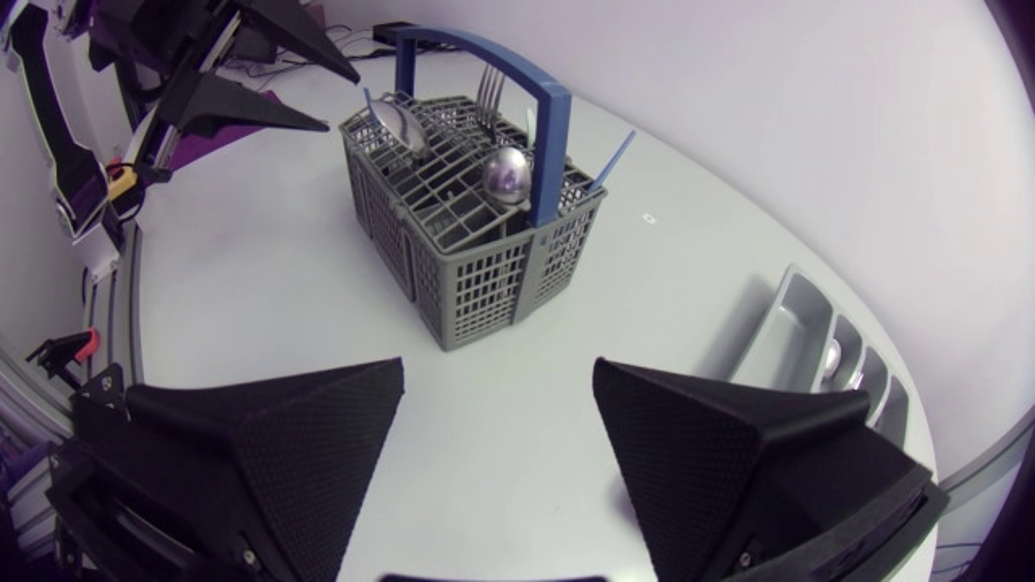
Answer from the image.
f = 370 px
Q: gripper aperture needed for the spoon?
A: I'd put it at 1.1 inches.
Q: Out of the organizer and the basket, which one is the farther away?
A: That would be the organizer.
